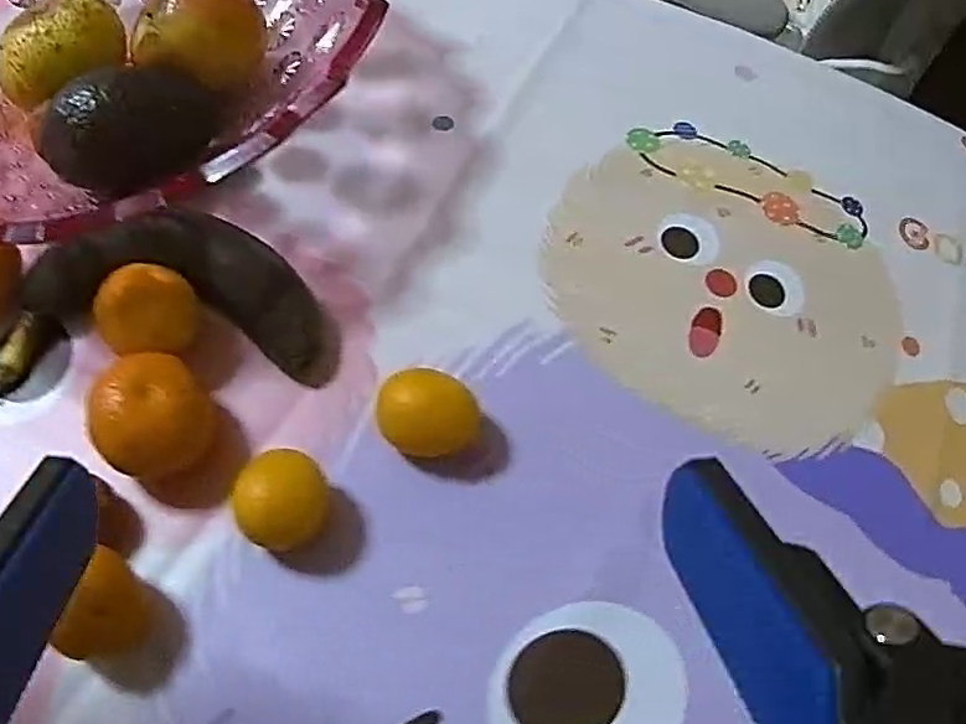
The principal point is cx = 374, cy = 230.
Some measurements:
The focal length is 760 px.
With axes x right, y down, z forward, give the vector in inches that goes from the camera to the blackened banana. (-2.1, 0.5, 11.3)
